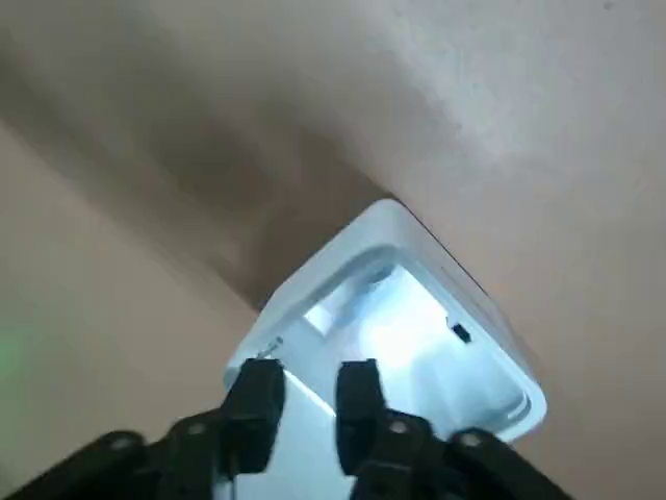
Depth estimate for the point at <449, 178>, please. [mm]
299 mm
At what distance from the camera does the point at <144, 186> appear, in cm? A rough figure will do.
33 cm
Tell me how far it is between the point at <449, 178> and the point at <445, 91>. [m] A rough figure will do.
0.06 m
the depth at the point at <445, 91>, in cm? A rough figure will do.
28 cm
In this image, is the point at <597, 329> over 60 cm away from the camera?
no
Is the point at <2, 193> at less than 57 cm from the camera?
yes
